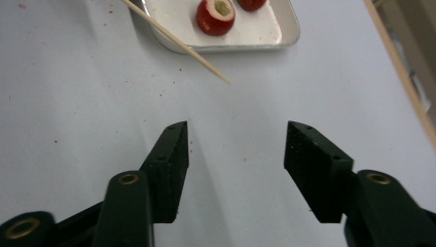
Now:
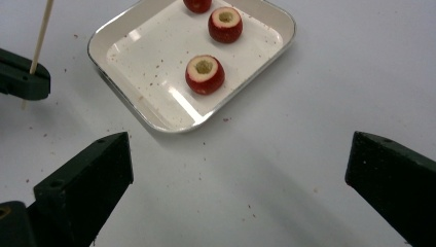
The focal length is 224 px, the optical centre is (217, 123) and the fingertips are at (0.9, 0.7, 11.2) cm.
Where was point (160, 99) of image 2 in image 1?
[163, 3]
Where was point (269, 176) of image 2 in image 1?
[218, 129]
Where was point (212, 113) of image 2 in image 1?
[200, 50]
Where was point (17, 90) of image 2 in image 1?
out of view
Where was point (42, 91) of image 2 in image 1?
out of view
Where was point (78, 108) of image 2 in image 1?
out of view
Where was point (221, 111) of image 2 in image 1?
[209, 55]
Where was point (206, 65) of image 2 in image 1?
[223, 8]
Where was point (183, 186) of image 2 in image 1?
[142, 91]
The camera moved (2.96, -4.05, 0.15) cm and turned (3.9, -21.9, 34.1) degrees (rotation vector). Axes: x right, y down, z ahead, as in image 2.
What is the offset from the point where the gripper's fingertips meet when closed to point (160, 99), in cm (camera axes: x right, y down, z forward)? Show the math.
Match in image 1: (163, 3)
Lens distortion: small
Corrected for the turn = (163, 3) rotated by (-3.9, 21.9, -34.1) degrees = (197, 51)
Shift in y = 51 - 99 = -48 px
Pixels from centre = 51 - 123 = -72 px
Depth = (focal length × move down - pixels from centre × move ahead) / shift = (224 × (-4.05) - (-72) × 0.15) / (-48) = (-907.2 - (-10.8)) / (-48) = -896.4 / (-48) = 18.7 cm
Right of the camera = (x - centre x) × depth / focal length = (160 - 217) × 18.7 / 224 = -4.8 cm
Down from the camera = (y - centre y) × depth / focal length = (99 - 123) × 18.7 / 224 = -2.0 cm
Offset = (right, down, depth) - fingertips = (-4.8, -2.0, 18.7) - (0.9, 0.7, 11.2) = (-5.7, -2.7, 7.5) cm
Between the fingers? no
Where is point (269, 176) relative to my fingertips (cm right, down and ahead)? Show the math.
Match in image 1: (218, 129)
Lens distortion: small
Corrected for the turn = (218, 129) rotated by (-3.9, 21.9, -34.1) degrees = (311, 116)
Shift in y = 116 - 176 = -60 px
Pixels from centre = 116 - 123 = -7 px
Depth = (focal length × move down - pixels from centre × move ahead) / shift = (224 × (-4.05) - (-7) × 0.15) / (-60) = (-907.2 - (-1.05)) / (-60) = -906.15 / (-60) = 15.1 cm
Right of the camera = (x - centre x) × depth / focal length = (269 - 217) × 15.1 / 224 = 3.5 cm
Down from the camera = (y - centre y) × depth / focal length = (176 - 123) × 15.1 / 224 = 3.6 cm
Offset = (right, down, depth) - fingertips = (3.5, 3.6, 15.1) - (0.9, 0.7, 11.2) = (2.6, 2.9, 3.9) cm
Between the fingers? no
